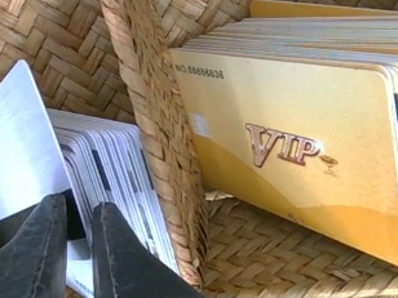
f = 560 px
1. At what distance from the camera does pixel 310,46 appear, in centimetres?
15.4 centimetres
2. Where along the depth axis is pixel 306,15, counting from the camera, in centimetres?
17.1 centimetres
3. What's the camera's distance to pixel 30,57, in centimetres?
20.1 centimetres
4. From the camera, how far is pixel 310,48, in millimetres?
154 millimetres
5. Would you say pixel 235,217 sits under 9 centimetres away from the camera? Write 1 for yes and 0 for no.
0
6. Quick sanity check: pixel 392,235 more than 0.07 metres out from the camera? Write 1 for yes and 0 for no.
1
